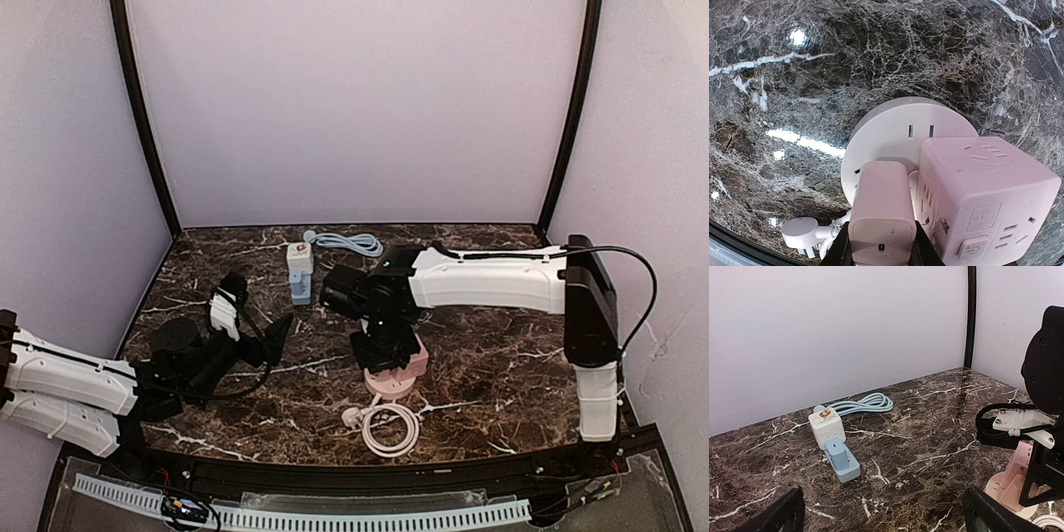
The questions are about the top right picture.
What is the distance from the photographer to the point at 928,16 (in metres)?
0.115

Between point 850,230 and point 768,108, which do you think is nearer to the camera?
point 850,230

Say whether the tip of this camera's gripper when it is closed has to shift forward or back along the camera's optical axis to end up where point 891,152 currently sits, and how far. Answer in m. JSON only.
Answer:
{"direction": "forward", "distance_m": 0.021}

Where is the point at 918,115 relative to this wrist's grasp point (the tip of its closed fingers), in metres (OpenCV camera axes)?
(0.021, -0.062, 0.015)

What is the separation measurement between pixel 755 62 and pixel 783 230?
5.82 inches

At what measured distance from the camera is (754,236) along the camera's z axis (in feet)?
0.595

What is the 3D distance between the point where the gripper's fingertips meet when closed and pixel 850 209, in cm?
7.7

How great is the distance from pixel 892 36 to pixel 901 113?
0.057 m

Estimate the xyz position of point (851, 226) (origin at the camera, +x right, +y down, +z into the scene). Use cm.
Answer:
(-1.2, 3.7, 6.8)

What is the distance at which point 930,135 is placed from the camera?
0.112m

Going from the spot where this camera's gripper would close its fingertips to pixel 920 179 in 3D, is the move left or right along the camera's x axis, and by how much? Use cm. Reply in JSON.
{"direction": "right", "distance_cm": 2.2}

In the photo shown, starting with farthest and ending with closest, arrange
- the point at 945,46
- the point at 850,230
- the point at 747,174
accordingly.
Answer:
1. the point at 747,174
2. the point at 945,46
3. the point at 850,230

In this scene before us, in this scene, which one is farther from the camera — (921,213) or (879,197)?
(921,213)

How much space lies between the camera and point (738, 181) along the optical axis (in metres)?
0.155

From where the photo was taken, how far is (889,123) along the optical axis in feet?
0.358

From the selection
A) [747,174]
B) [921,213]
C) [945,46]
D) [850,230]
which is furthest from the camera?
[747,174]

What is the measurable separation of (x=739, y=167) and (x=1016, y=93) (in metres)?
0.265

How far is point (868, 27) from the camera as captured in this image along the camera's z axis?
0.118 m

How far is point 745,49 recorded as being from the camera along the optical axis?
0.386 ft

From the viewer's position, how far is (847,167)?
11.8 centimetres

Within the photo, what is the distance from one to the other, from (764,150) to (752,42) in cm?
9.2

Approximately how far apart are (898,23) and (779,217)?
0.693ft

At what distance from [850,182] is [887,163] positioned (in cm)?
3.1

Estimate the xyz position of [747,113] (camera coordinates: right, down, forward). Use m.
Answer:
(-0.115, -0.017, 0.134)

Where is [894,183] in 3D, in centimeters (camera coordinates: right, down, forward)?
(0.7, 2.4, 8.9)

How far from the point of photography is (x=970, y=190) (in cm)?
6.0
